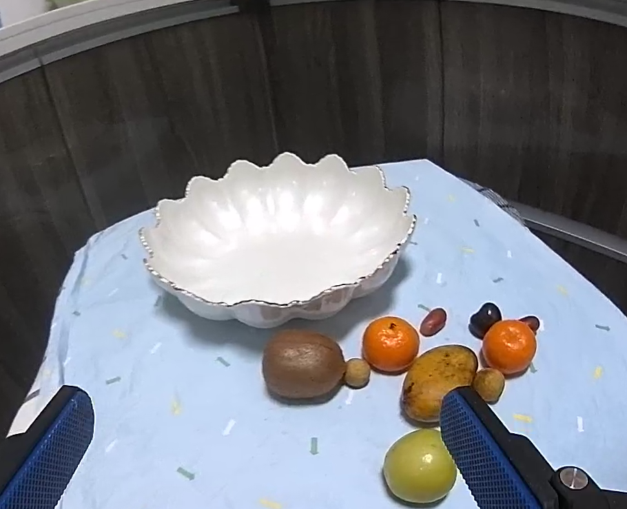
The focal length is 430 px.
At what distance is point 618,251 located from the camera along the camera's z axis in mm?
533

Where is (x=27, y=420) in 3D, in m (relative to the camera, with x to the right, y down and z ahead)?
(-0.253, 0.149, 0.294)

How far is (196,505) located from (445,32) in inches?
25.67

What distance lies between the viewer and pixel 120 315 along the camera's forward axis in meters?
0.406

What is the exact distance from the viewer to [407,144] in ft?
2.309

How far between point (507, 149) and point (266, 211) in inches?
14.89

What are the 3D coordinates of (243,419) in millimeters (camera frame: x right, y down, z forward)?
(-52, 126, 303)

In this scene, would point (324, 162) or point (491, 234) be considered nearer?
point (491, 234)

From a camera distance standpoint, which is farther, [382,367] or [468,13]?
[468,13]

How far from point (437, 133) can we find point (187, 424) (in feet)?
1.875

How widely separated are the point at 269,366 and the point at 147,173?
1.658 ft

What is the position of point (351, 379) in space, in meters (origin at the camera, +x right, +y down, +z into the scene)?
(0.031, 0.096, 0.317)

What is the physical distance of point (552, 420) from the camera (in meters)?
0.268

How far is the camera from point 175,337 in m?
0.381

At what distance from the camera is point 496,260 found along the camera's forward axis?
434 mm

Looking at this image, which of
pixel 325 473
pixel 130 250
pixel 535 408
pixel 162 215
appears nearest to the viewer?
pixel 325 473

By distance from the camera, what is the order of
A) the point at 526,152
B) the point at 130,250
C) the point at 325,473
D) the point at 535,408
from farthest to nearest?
the point at 526,152, the point at 130,250, the point at 535,408, the point at 325,473

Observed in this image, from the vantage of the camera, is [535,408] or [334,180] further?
[334,180]

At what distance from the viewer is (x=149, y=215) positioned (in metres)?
0.586

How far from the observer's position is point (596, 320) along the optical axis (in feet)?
1.112

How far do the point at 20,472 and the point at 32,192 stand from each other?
1.964 ft

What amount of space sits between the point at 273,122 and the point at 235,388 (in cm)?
67.4

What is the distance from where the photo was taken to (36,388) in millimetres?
328
